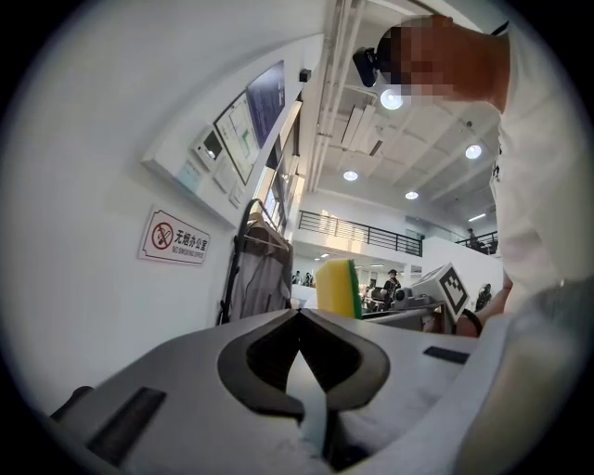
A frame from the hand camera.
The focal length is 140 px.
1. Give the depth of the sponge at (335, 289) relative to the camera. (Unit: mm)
around 139 millimeters
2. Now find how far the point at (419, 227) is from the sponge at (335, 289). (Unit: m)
around 7.299 meters
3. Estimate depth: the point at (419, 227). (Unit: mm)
around 5093 millimeters
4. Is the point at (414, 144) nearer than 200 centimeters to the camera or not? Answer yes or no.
no
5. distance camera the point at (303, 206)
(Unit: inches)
around 199.9 inches
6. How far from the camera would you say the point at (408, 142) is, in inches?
around 123.1 inches
